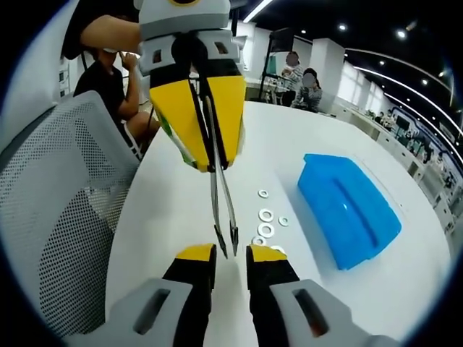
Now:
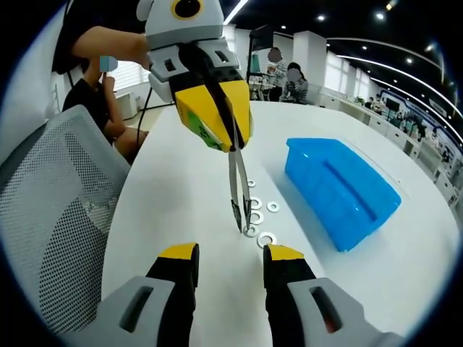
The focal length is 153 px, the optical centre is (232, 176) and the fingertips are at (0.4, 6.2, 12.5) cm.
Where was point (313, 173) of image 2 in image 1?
[324, 190]
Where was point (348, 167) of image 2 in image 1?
[357, 187]
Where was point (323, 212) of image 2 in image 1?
[330, 231]
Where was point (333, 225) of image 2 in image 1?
[338, 244]
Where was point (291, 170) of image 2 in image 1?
[303, 185]
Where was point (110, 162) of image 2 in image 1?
[119, 152]
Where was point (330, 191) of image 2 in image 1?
[338, 211]
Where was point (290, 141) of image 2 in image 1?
[307, 156]
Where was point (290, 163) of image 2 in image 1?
[303, 177]
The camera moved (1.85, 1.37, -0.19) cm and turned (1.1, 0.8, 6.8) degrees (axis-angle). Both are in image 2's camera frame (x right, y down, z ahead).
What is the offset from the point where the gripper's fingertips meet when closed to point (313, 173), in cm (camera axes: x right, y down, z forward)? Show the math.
In image 1: (324, 190)
Lens distortion: too large to triangulate
Estimated depth ≈ 16.2 cm
Right of the camera ≈ 9.6 cm
Down from the camera ≈ -0.4 cm
Offset = (right, down, depth) - fingertips = (9.6, -0.4, 16.2) - (0.4, 6.2, 12.5) = (9.2, -6.6, 3.7) cm
Between the fingers? no
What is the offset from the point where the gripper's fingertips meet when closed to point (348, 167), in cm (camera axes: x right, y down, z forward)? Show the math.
In image 1: (357, 187)
Lens distortion: too large to triangulate
Estimated depth ≈ 20.6 cm
Right of the camera ≈ 19.8 cm
Down from the camera ≈ -1.5 cm
Offset = (right, down, depth) - fingertips = (19.8, -1.5, 20.6) - (0.4, 6.2, 12.5) = (19.4, -7.7, 8.1) cm
Between the fingers? no
